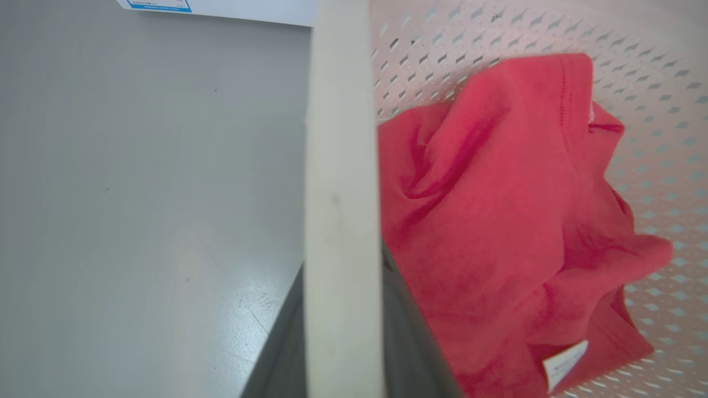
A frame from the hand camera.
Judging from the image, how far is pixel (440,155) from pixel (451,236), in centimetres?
Approximately 4.5 centimetres.

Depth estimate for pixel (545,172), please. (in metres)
The camera is 0.142 metres from pixel (545,172).

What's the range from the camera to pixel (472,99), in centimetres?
About 14.6 centimetres.

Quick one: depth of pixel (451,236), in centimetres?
Estimated at 14.0 centimetres.

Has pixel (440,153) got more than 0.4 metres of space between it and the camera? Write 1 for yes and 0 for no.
0

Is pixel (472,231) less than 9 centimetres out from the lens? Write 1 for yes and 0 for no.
0

